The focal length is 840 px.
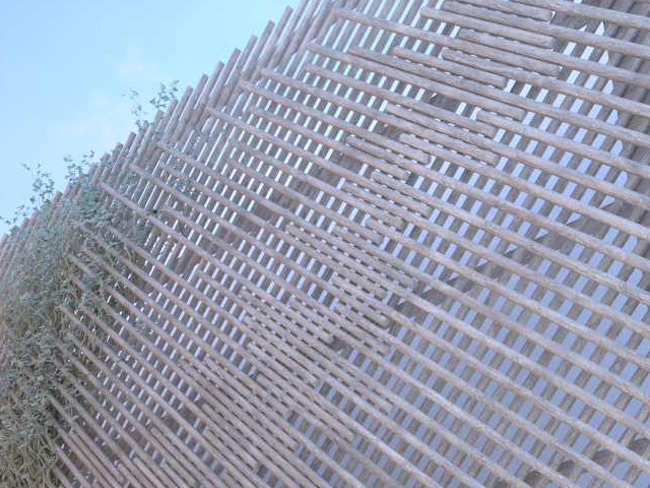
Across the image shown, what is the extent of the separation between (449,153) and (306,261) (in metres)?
0.74

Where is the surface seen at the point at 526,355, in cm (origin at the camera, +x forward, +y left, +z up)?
(267, -63, -32)

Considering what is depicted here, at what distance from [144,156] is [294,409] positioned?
203cm

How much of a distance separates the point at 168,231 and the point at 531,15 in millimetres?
1868

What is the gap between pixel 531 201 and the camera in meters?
2.95

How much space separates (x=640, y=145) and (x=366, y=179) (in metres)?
1.08

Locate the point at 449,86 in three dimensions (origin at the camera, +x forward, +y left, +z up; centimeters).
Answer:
(336, -45, 52)

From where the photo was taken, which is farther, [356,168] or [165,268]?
[165,268]

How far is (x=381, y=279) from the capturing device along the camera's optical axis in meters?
3.16

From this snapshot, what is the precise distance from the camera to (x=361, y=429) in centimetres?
290

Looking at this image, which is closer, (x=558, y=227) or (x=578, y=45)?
(x=558, y=227)

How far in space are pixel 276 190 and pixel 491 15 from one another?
1.06 meters

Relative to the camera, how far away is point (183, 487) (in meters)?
3.41

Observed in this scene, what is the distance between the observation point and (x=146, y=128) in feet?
16.1

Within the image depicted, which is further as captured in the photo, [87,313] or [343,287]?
[87,313]

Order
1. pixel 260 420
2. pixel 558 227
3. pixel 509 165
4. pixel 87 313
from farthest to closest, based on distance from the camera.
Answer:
pixel 87 313
pixel 260 420
pixel 509 165
pixel 558 227

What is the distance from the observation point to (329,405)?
3056mm

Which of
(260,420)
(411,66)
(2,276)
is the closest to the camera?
(260,420)

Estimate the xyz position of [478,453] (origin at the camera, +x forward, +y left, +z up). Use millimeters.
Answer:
(2533, -469, -605)

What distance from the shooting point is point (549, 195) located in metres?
2.82

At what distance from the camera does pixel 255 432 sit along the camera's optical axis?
3294mm

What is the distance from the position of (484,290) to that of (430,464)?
70.1 inches

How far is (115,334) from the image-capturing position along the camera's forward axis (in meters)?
4.21
